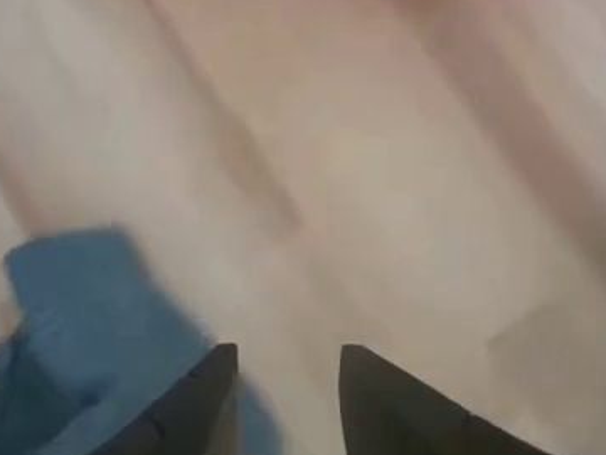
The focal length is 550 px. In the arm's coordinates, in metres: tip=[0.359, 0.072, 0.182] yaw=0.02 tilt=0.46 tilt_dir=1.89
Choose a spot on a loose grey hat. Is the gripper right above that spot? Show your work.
Loose grey hat: at (86, 364)
Spot straight below the gripper: (313, 336)
Offset right in the picture: about -0.101 m
Offset up in the picture: about -0.011 m
Picture right, in the arm's axes = (cos(yaw), sin(yaw)) = (cos(0.02), sin(0.02)) = (1.000, 0.020)
Picture up, in the arm's axes = (-sin(yaw), cos(yaw)) = (-0.020, 1.000)
Move = offset right * picture right + offset up * picture up = -0.101 * (1.000, 0.020) + (-0.011) * (-0.020, 1.000) = (-0.101, -0.013) m
Target = tip + move = (0.359, 0.072) + (-0.101, -0.013) = (0.258, 0.059) m
Distance to move = sqrt((-0.101)^2 + (-0.013)^2) = 0.102 m
Lined up (within 0.02 m)? 0.102 >= 0.02, so no
